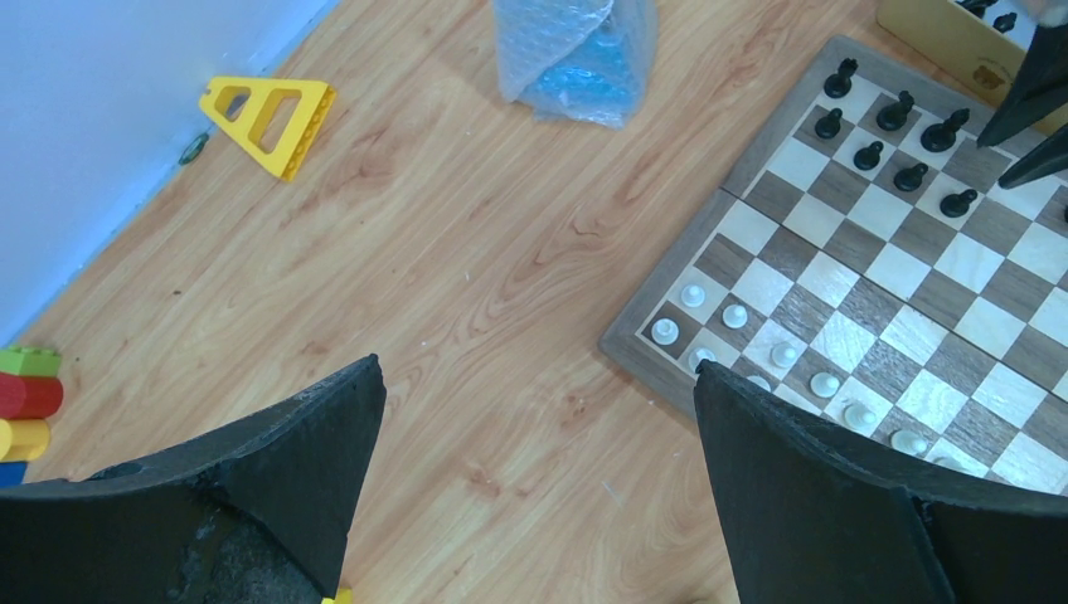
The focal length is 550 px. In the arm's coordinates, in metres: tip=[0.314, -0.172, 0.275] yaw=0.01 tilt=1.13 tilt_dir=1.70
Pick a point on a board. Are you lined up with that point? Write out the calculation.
Board: at (913, 296)
Spot straight below the gripper: (625, 408)
Offset right in the image ≈ 0.189 m
Offset up in the image ≈ 0.070 m
Image right, in the arm's axes = (cos(yaw), sin(yaw)) = (cos(0.01), sin(0.01)) = (1.000, 0.010)
Image up, in the arm's axes = (-sin(yaw), cos(yaw)) = (-0.010, 1.000)
Move = offset right × image right + offset up × image up = 0.189 × (1.000, 0.010) + 0.070 × (-0.010, 1.000) = (0.188, 0.072) m
New position = tip + move = (0.314, -0.172) + (0.188, 0.072) = (0.502, -0.100) m
Distance to move = √(0.188² + 0.072²) = 0.201 m
Lined up (within 0.02 m)? 0.201 ≥ 0.02, so no
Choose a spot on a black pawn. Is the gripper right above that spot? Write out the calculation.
Black pawn: at (835, 84)
Spot straight below the gripper: (625, 408)
Offset right in the image ≈ 0.154 m
Offset up in the image ≈ 0.219 m
Image right, in the arm's axes = (cos(yaw), sin(yaw)) = (cos(0.01), sin(0.01)) = (1.000, 0.010)
Image up, in the arm's axes = (-sin(yaw), cos(yaw)) = (-0.010, 1.000)
Move = offset right × image right + offset up × image up = 0.154 × (1.000, 0.010) + 0.219 × (-0.010, 1.000) = (0.152, 0.221) m
New position = tip + move = (0.314, -0.172) + (0.152, 0.221) = (0.466, 0.049) m
Distance to move = √(0.152² + 0.221²) = 0.268 m
Lined up (within 0.02 m)? 0.268 ≥ 0.02, so no
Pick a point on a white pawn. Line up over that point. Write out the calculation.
White pawn: at (665, 330)
Spot straight below the gripper: (625, 408)
Offset right in the image ≈ 0.032 m
Offset up in the image ≈ 0.052 m
Image right, in the arm's axes = (cos(yaw), sin(yaw)) = (cos(0.01), sin(0.01)) = (1.000, 0.010)
Image up, in the arm's axes = (-sin(yaw), cos(yaw)) = (-0.010, 1.000)
Move = offset right × image right + offset up × image up = 0.032 × (1.000, 0.010) + 0.052 × (-0.010, 1.000) = (0.031, 0.052) m
New position = tip + move = (0.314, -0.172) + (0.031, 0.052) = (0.345, -0.120) m
Distance to move = √(0.031² + 0.052²) = 0.061 m
Lined up before moving (within 0.02 m)? 0.061 ≥ 0.02, so no
